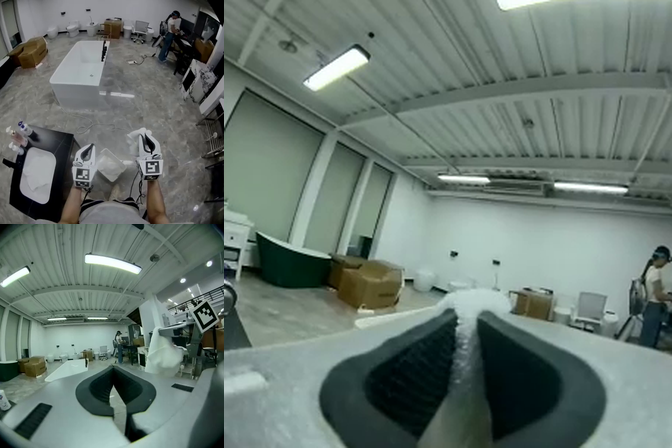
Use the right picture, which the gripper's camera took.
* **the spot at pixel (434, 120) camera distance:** 308 centimetres
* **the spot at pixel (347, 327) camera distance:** 242 centimetres
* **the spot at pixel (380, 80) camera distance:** 237 centimetres
